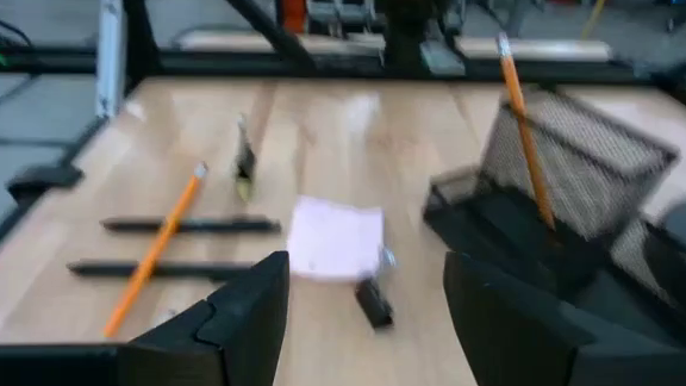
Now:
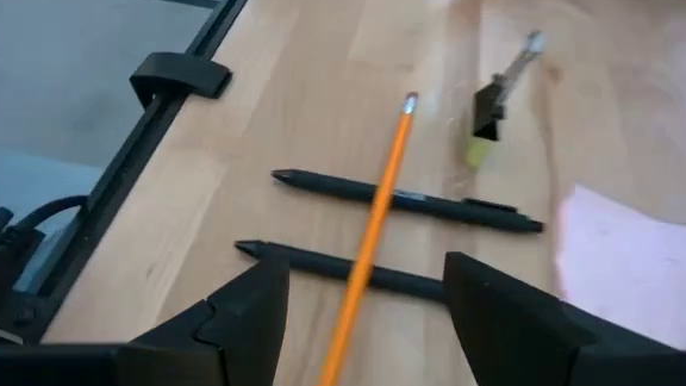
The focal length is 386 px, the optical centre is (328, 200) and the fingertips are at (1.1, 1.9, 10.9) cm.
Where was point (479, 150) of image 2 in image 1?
[244, 189]
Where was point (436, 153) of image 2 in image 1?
[223, 196]
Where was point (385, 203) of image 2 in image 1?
[173, 225]
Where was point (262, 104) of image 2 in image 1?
[103, 188]
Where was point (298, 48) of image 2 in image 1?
[134, 152]
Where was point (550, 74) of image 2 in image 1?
[309, 140]
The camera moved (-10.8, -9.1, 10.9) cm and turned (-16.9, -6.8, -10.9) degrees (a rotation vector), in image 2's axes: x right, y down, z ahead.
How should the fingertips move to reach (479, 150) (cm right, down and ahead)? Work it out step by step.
Match in image 1: (244, 189)
Lens distortion: small
With the camera's turn undone = (244, 189) rotated by (16.9, 6.8, 10.9) degrees = (302, 60)
Disparity in x = 302 − 479 = -177 px
Pixels from centre = 302 − 328 = -26 px
Depth = (focal length × move right − pixels from centre × move ahead) ÷ disparity = (386 × (-10.8) − (-26) × 10.9) ÷ (-177) = (-4168.8 − (-283.4)) ÷ (-177) = -3885.4 ÷ (-177) = 22.0 cm
Right of the camera = (x − centre x) × depth ÷ focal length = (479 − 328) × 22.0 ÷ 386 = 8.6 cm
Down from the camera = (y − centre y) × depth ÷ focal length = (150 − 200) × 22.0 ÷ 386 = -2.8 cm
Offset = (right, down, depth) − fingertips = (8.6, -2.8, 22.0) − (1.1, 1.9, 10.9) = (7.5, -4.7, 11.1) cm
Would the fingertips close on that exact spot? no
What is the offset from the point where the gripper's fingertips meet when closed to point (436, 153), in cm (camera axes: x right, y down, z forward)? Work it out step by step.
Match in image 1: (223, 196)
Lens distortion: small
With the camera's turn undone = (223, 196) rotated by (16.9, 6.8, 10.9) degrees = (280, 64)
Disparity in x = 280 − 436 = -156 px
Pixels from centre = 280 − 328 = -48 px
Depth = (focal length × move right − pixels from centre × move ahead) ÷ disparity = (386 × (-10.8) − (-48) × 10.9) ÷ (-156) = (-4168.8 − (-523.2)) ÷ (-156) = -3645.6 ÷ (-156) = 23.4 cm
Right of the camera = (x − centre x) × depth ÷ focal length = (436 − 328) × 23.4 ÷ 386 = 6.5 cm
Down from the camera = (y − centre y) × depth ÷ focal length = (153 − 200) × 23.4 ÷ 386 = -2.8 cm
Offset = (right, down, depth) − fingertips = (6.5, -2.8, 23.4) − (1.1, 1.9, 10.9) = (5.4, -4.7, 12.5) cm
Would the fingertips close on that exact spot? no
